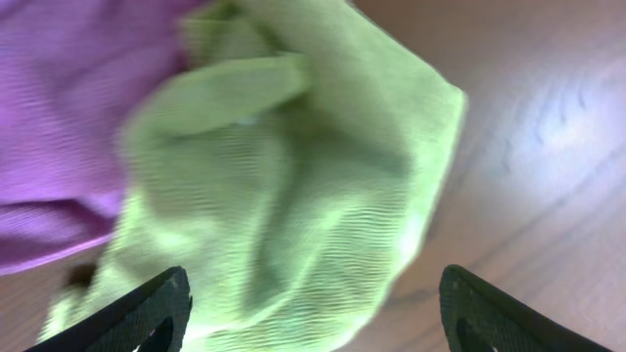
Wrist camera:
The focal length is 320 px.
Sideways and up-down adjustment to point the claw at the cloth at pixel (290, 143)? Roughly is fine. Spell it out.
left by ten millimetres and up by twenty-three millimetres

Along the gripper's pointing direction, how far is the fingertip plane from the cloth at pixel (290, 143)? Roughly is fine. Spell it out.
sixty-seven millimetres

